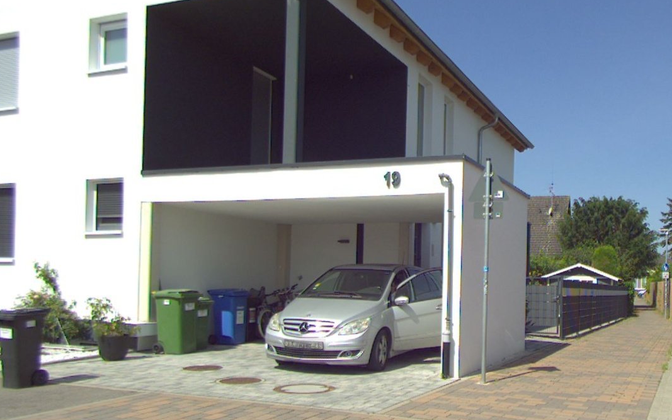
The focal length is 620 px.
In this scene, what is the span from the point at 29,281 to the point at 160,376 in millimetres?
5854

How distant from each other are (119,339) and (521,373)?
6.31 m

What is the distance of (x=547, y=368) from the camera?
29.9 ft

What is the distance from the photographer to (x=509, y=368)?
9.04 metres

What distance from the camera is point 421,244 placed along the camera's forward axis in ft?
49.5

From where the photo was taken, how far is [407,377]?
8.12 meters

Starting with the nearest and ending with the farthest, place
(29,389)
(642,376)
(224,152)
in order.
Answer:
(29,389), (642,376), (224,152)

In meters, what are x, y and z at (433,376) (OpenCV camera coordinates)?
(1.33, 2.19, 8.28)

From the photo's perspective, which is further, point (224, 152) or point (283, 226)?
point (283, 226)

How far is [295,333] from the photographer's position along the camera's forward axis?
8.80 metres

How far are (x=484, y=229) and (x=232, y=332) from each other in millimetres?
5546

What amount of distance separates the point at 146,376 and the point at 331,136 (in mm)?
7808

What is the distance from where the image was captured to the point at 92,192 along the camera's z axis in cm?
1238

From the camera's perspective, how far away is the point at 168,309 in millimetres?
11066

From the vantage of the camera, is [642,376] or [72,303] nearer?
[642,376]

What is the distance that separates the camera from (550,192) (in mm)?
55636

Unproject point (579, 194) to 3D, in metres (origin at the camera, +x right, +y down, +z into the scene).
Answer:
(17.01, -1.18, 41.83)

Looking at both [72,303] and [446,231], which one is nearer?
[446,231]

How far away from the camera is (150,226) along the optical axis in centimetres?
1163

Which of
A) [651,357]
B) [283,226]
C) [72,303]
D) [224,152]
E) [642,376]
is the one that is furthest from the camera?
[283,226]

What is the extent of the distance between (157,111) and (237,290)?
3482mm

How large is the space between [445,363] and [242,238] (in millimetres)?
6821

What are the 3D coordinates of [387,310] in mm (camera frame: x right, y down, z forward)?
(800, 1490, 9549)
